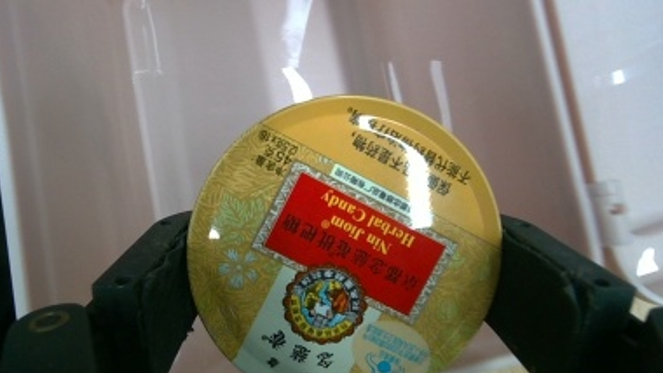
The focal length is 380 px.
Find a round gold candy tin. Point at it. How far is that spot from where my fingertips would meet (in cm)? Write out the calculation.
Where the fingertips would meet: pixel (334, 230), depth ≈ 11.2 cm
Round gold candy tin: pixel (344, 239), depth ≈ 8.0 cm
Ahead = object depth - fingertip depth = 8.0 - 11.2 = -3.2 cm
Right of the fingertips ≈ 0.0 cm
Down from the fingertips ≈ 0.0 cm
Distance = √(ahead² + right² + down²) = √((-3.2)² + 0.0² + 0.0²) = 3.2 cm
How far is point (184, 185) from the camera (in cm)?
21.9
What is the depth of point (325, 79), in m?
0.237
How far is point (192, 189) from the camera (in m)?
0.220
